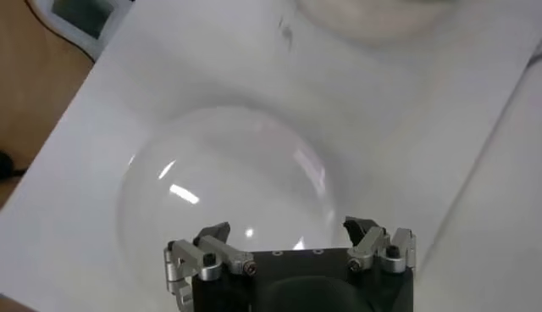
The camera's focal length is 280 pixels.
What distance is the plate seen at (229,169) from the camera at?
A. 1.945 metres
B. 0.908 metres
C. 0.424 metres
C. 0.424 metres

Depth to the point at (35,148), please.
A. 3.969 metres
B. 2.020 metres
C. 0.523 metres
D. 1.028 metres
D. 1.028 metres

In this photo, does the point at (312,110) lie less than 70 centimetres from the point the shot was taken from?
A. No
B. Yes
B. Yes

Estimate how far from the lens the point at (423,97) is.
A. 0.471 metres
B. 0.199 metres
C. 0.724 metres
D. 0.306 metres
A. 0.471 metres

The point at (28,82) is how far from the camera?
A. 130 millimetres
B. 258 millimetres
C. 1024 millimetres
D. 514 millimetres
C. 1024 millimetres

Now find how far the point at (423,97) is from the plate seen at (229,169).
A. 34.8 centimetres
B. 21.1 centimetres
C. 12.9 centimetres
A. 34.8 centimetres

